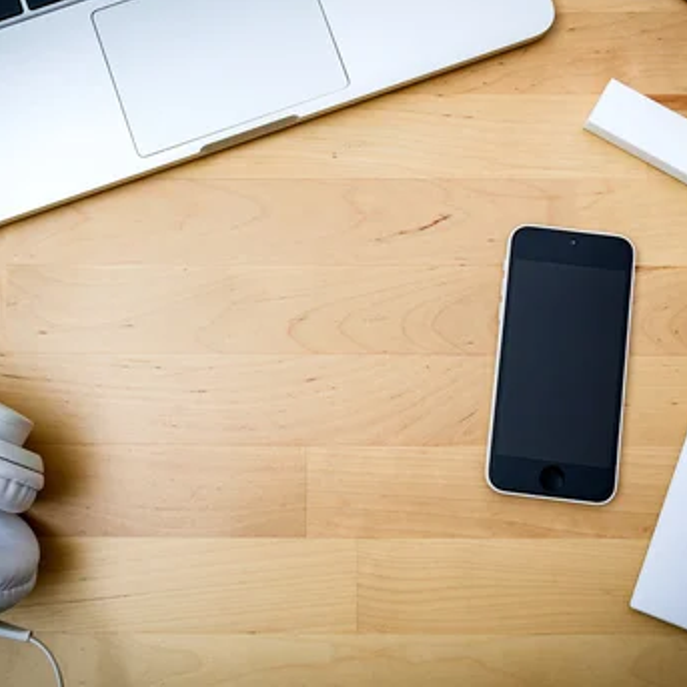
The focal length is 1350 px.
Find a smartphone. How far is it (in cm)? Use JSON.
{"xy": [561, 365], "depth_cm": 62.1}
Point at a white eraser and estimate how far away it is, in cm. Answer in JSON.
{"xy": [659, 137], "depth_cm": 63.3}
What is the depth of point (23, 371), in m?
0.630
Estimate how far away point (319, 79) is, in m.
0.622
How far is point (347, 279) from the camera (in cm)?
63.4
